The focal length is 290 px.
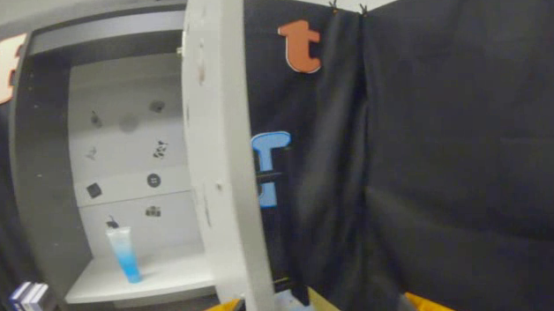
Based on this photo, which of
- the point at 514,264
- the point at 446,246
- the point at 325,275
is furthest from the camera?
the point at 325,275

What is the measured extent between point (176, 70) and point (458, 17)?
980 millimetres

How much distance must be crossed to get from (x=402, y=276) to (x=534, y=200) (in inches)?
27.35

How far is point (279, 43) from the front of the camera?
1.120 meters

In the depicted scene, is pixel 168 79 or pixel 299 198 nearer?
pixel 168 79

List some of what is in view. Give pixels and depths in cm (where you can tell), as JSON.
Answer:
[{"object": "cabinet shelf", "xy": [167, 276], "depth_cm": 54.2}, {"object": "open cabinet door", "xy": [224, 152]}, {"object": "bottle", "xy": [125, 254], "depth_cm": 50.4}]

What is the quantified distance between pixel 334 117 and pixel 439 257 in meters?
0.790

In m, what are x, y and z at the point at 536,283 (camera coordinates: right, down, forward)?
(0.808, 0.440, 0.543)

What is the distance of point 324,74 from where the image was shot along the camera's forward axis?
1.210 metres

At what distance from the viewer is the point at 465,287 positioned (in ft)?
2.572

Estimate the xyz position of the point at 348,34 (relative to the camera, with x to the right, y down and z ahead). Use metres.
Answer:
(0.315, -0.684, 1.265)

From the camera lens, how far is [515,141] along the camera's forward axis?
2.150ft

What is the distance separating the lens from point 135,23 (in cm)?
49.2

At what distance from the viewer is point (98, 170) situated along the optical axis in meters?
0.690

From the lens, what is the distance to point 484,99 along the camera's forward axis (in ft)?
2.448

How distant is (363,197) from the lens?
1.275m

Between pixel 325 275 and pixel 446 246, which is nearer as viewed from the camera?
pixel 446 246

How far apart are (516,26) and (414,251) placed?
1.064 metres
